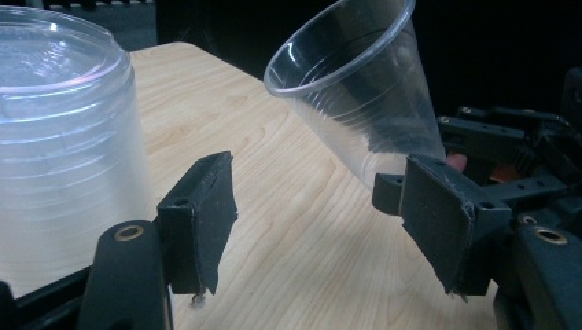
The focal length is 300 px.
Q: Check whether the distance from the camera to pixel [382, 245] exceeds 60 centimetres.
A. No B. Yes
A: A. No
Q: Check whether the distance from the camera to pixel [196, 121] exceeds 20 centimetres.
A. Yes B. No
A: A. Yes
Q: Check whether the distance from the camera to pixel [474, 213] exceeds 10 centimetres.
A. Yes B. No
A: B. No
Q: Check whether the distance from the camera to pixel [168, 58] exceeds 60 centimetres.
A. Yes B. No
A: B. No
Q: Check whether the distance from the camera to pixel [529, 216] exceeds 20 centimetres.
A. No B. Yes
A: A. No
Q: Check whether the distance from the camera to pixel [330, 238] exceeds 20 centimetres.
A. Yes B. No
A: A. Yes
